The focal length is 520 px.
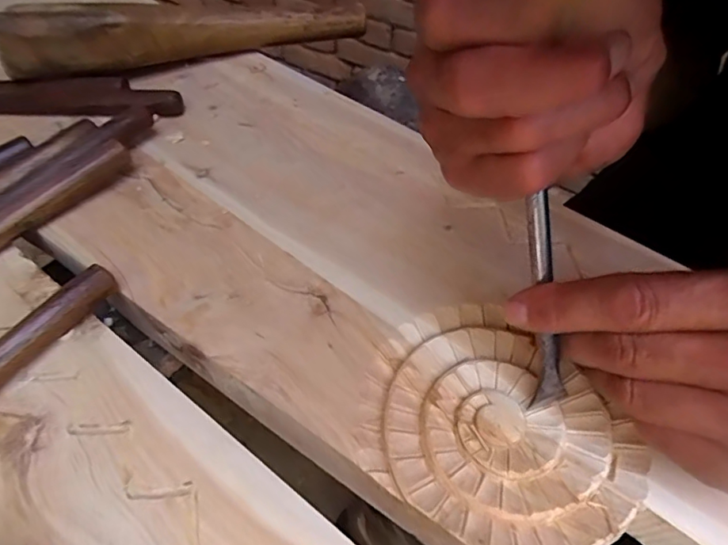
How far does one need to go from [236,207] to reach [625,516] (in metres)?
0.26

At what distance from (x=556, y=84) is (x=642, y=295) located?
0.08m

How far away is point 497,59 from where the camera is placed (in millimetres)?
156

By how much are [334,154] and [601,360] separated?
217mm

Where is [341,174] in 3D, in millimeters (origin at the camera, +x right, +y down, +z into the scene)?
(-15, -64, 342)

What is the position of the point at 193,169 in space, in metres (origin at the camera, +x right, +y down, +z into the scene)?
(-0.115, -0.070, 0.347)

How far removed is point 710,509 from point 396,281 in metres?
0.17

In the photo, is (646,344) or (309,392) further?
(309,392)

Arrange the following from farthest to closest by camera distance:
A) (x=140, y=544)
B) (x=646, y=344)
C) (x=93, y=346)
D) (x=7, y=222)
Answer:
(x=7, y=222)
(x=93, y=346)
(x=140, y=544)
(x=646, y=344)

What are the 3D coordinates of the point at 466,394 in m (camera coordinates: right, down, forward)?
(0.049, 0.058, 0.252)

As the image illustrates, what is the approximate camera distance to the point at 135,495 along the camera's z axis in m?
0.23

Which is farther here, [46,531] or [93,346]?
[93,346]

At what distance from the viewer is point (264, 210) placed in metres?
0.32

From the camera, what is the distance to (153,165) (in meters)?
0.35

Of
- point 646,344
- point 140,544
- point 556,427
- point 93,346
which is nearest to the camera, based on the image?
point 646,344

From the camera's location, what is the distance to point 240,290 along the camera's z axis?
286mm

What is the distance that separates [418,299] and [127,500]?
16.5cm

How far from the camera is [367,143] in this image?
0.36 m

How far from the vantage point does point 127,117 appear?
0.35 metres

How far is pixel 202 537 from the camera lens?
21.4 centimetres

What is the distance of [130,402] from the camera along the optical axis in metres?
0.25

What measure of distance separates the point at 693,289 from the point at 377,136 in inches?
9.11

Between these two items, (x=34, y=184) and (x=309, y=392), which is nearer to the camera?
(x=309, y=392)
